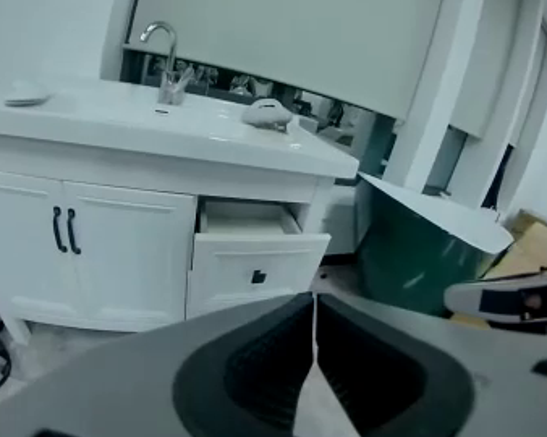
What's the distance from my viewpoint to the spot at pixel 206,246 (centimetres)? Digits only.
47.5
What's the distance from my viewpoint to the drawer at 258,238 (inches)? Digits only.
19.9
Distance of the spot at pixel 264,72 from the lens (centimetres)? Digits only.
102.0
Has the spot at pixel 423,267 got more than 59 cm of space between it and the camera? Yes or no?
yes
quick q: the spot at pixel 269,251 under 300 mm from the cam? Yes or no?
no
